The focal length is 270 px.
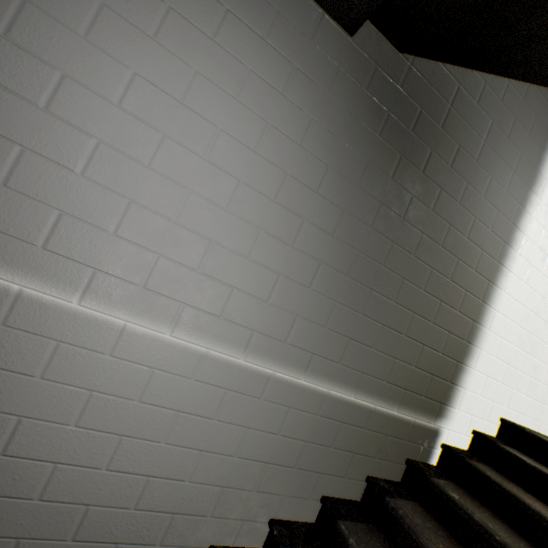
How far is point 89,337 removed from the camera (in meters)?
1.19

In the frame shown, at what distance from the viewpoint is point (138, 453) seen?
1305mm

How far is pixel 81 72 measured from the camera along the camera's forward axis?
110 cm

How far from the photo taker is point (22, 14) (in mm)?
1019

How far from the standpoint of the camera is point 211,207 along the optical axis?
4.35 ft

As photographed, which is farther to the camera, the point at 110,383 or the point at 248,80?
the point at 248,80

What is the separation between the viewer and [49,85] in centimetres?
106

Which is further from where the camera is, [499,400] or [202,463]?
[499,400]

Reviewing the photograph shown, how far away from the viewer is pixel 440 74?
1.76 meters

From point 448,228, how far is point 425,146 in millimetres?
572

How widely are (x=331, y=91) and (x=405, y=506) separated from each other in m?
2.47

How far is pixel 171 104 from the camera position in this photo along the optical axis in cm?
122

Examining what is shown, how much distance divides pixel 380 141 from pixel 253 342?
1.39 meters

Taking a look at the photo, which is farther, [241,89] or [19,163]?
[241,89]

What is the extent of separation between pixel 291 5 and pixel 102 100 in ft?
3.43

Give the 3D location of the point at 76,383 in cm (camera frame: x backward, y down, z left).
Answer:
(-119, 47, 86)

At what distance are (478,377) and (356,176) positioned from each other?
1.88 metres

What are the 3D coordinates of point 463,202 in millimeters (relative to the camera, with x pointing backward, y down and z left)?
(-1939, -506, -1342)

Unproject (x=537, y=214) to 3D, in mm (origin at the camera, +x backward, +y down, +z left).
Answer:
(-2260, -491, -2171)

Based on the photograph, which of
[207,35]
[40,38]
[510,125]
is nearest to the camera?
[40,38]

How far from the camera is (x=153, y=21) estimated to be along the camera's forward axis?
1.17 m

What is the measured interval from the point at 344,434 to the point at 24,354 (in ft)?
5.70

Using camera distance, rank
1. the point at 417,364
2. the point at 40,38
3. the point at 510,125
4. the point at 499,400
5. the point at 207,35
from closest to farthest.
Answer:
1. the point at 40,38
2. the point at 207,35
3. the point at 417,364
4. the point at 510,125
5. the point at 499,400
